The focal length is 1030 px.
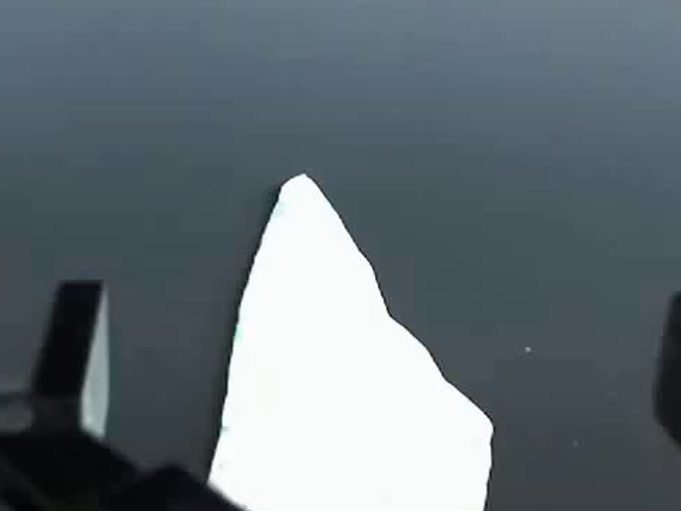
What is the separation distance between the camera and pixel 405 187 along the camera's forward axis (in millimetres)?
539

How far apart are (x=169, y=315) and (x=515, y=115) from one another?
0.206m

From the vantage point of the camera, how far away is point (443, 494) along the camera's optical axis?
54.9 centimetres

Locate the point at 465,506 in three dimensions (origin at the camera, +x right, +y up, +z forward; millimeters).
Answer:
(62, -128, 552)

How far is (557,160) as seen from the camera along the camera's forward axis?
1.839 feet

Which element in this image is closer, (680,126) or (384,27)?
(384,27)

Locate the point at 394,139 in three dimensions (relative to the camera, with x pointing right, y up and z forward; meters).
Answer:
(0.026, 0.060, 0.534)

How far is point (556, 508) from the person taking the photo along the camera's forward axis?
0.587 m

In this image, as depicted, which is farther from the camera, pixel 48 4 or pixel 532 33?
pixel 532 33

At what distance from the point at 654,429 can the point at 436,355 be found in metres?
0.134

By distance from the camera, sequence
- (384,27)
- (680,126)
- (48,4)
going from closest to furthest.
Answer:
(48,4) < (384,27) < (680,126)

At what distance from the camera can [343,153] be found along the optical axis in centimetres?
52.7

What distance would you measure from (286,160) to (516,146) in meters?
0.122

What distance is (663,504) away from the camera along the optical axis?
60.5 cm

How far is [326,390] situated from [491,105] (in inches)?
6.66

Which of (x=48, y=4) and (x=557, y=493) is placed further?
(x=557, y=493)

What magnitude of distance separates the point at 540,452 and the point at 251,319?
0.177m

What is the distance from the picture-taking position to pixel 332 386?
0.531 m

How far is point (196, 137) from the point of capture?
505mm

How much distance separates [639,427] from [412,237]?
0.550 feet

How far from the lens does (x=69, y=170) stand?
1.605ft

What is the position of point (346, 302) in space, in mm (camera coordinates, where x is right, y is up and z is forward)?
(2, -24, 530)

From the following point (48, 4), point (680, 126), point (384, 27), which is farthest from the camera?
point (680, 126)
